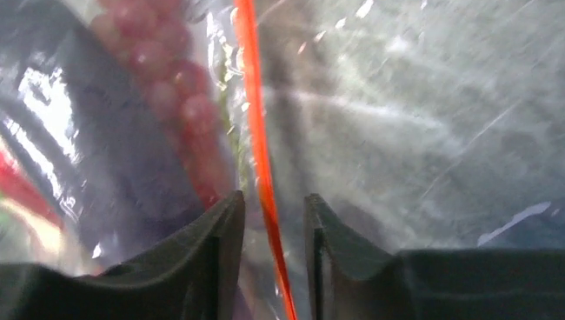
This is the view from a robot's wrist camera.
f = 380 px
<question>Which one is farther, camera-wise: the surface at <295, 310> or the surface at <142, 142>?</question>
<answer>The surface at <295, 310>.</answer>
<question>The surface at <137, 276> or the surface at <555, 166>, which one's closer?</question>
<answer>The surface at <137, 276>.</answer>
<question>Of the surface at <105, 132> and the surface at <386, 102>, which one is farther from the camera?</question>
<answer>The surface at <386, 102>.</answer>
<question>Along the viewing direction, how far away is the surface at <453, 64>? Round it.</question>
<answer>14 cm.</answer>
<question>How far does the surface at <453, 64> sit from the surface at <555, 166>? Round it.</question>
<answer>5 cm.</answer>
